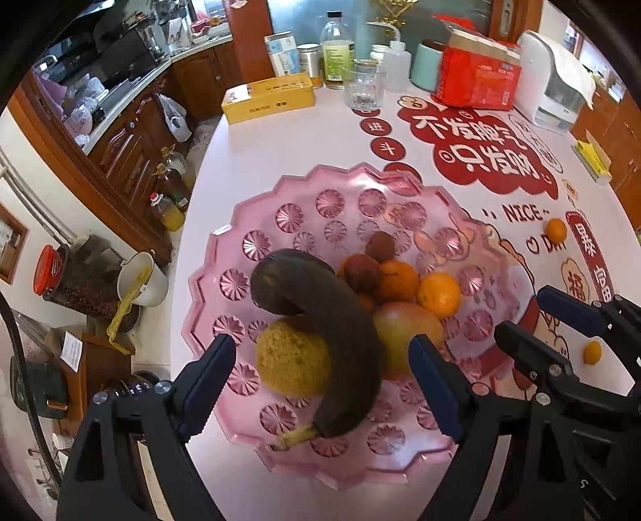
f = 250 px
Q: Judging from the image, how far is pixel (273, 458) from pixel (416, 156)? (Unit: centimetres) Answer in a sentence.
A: Pixel (273, 458) and pixel (416, 156) sit about 40.3 cm from each other.
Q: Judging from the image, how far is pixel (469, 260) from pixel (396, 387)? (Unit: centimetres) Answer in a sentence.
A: Pixel (469, 260) and pixel (396, 387) sit about 13.1 cm from each other.
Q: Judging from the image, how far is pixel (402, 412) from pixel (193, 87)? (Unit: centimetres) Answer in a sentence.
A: Pixel (402, 412) and pixel (193, 87) sit about 221.8 cm from each other.
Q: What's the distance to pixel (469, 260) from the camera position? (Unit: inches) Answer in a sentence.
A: Seen from the camera, pixel (469, 260) lies at a depth of 7.7 in.
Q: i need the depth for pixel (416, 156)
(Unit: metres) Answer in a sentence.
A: Pixel (416, 156) appears at a camera distance of 0.326 m.
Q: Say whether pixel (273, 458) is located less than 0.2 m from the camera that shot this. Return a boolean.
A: True
